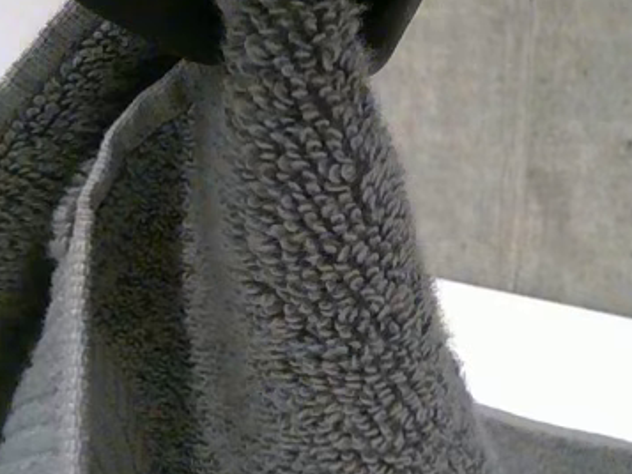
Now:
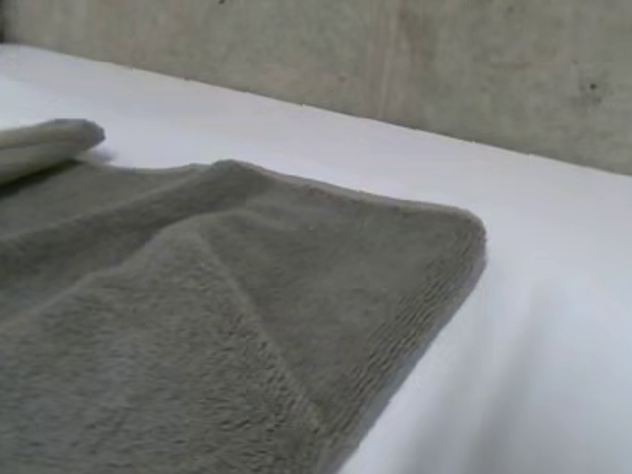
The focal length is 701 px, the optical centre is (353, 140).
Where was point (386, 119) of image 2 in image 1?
[518, 289]
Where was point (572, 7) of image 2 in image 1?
out of view
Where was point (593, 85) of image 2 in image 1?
out of view
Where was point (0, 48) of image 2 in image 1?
hidden
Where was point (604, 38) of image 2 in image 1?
out of view
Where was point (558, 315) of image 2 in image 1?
out of view
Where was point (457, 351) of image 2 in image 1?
out of view
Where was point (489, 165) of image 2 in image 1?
out of view
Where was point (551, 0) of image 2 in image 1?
out of view
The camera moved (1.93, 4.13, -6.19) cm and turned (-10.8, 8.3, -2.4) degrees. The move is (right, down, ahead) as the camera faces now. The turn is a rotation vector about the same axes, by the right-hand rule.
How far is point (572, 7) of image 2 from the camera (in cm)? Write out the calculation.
Match in image 1: out of view, so can't triangulate
Estimated depth ~ 65.2 cm
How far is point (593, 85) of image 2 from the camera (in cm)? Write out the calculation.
Match in image 1: out of view, so can't triangulate
Estimated depth ~ 66.0 cm
